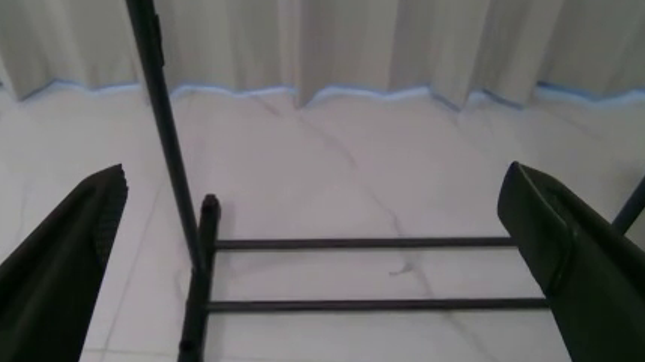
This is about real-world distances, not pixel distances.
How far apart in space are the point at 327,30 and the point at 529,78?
533 millimetres

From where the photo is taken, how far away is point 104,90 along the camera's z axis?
1355 millimetres

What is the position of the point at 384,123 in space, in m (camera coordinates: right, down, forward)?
(0.158, -0.149, 1.302)

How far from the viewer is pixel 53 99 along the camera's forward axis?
1312 millimetres

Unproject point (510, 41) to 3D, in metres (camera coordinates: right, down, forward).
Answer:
(0.465, -0.349, 1.273)

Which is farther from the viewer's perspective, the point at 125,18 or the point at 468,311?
the point at 125,18

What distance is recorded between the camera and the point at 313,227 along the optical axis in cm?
102.5

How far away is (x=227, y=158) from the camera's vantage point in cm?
117.4

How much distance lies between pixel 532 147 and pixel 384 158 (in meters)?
0.37

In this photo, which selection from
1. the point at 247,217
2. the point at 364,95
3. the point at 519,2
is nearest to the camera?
the point at 247,217

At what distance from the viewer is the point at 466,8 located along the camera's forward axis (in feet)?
3.96

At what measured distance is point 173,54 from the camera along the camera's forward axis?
4.225 ft

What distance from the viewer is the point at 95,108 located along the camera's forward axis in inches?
51.00

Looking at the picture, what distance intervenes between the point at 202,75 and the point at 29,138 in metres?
0.49

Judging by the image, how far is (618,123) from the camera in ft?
4.40

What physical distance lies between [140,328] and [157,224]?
0.25 m

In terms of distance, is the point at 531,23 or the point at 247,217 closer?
the point at 247,217

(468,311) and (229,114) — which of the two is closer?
(468,311)

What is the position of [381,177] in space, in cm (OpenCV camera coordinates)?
(13.3, -0.7, 114.9)

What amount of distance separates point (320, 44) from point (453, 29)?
330 millimetres

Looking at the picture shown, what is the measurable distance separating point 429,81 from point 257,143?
1.695ft

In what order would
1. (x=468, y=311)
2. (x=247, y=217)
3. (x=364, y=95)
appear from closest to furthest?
(x=468, y=311)
(x=247, y=217)
(x=364, y=95)

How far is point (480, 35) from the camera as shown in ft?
3.99
